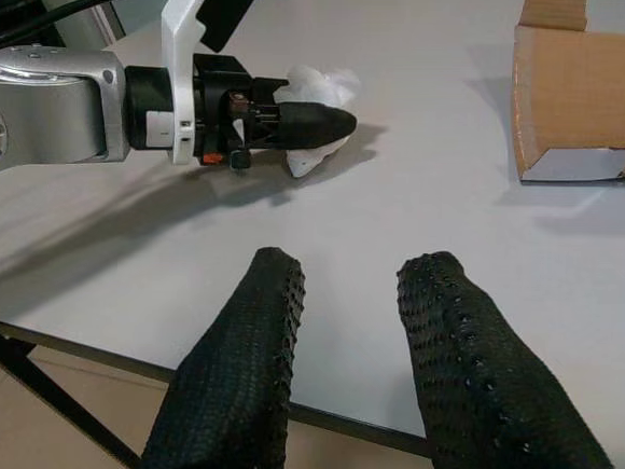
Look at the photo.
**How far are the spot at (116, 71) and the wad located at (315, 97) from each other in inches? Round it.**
~4 inches

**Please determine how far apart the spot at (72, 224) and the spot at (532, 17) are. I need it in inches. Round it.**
~14 inches

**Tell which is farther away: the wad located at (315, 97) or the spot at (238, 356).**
the wad located at (315, 97)

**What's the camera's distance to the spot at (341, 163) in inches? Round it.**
~12 inches

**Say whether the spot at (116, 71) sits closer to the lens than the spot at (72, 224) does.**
yep

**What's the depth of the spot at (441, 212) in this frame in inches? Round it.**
~10 inches

